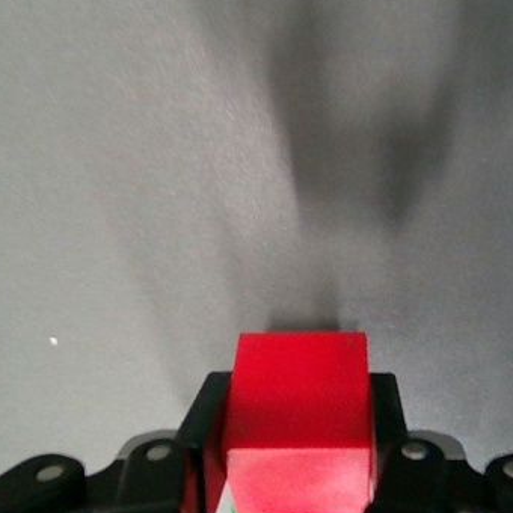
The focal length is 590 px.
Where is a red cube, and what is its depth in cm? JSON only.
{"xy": [297, 439], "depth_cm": 13.0}
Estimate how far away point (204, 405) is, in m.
0.141
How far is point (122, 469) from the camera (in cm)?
11.6
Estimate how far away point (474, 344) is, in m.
0.234
